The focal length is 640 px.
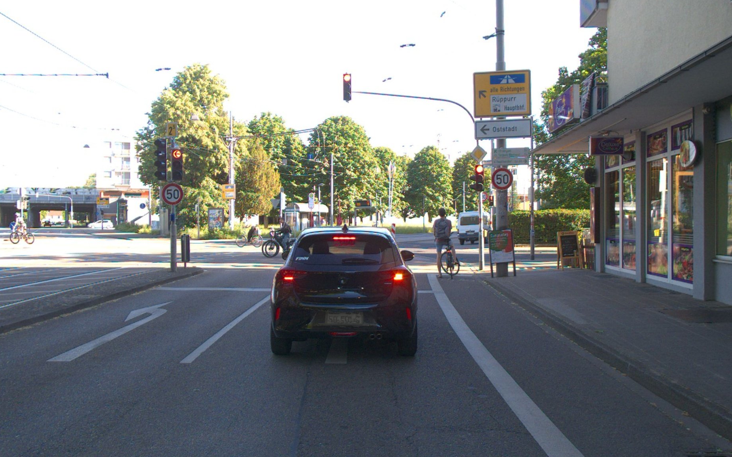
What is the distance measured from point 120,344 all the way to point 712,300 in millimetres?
9069

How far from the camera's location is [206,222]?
62.3 metres

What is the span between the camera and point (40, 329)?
29.2ft

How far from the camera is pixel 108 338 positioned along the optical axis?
8.25m

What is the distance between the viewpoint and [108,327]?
30.2ft

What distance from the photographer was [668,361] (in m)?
6.52

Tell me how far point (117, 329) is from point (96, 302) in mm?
2593

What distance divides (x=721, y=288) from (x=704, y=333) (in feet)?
11.1

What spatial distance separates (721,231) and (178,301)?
9621mm

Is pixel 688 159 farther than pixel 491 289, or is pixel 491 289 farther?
pixel 491 289

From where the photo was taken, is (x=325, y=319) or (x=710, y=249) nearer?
(x=325, y=319)

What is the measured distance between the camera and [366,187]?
78223 mm

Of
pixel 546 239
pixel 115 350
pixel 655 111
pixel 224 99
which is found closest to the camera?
pixel 115 350

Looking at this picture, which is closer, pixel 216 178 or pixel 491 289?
pixel 491 289

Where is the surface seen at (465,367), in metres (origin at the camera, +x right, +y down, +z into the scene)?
(1.07, 1.43, 6.88)

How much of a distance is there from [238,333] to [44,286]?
8311 millimetres

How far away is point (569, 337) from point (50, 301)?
844 centimetres

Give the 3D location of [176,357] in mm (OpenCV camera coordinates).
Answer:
(-2121, 1377, 7171)

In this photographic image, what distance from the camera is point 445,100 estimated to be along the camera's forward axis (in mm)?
20684

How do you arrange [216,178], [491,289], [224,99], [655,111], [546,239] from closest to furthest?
[655,111]
[491,289]
[546,239]
[224,99]
[216,178]

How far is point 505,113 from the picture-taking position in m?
17.4

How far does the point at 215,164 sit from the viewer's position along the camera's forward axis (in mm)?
59011

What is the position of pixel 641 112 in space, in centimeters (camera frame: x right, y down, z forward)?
(500, -202, 1158)
